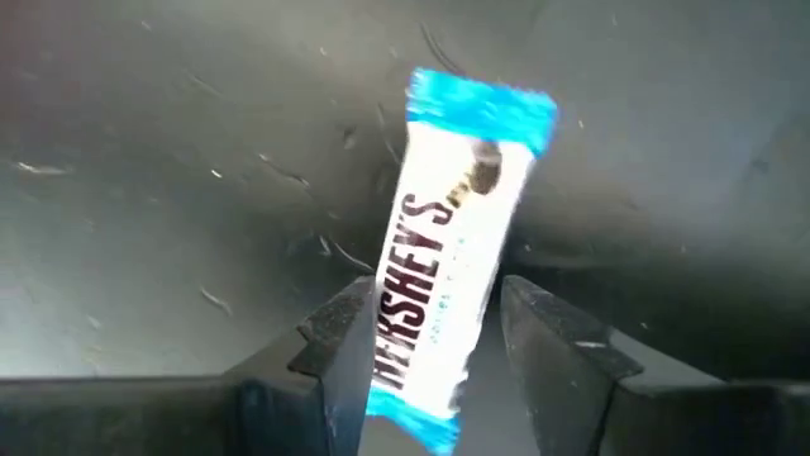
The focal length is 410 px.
**Q: in the tool frame, how should the end effector translate to align with the blue-and-white bar at 449,253 (inches)?**
Right by 0.0 inches, up by 0.6 inches.

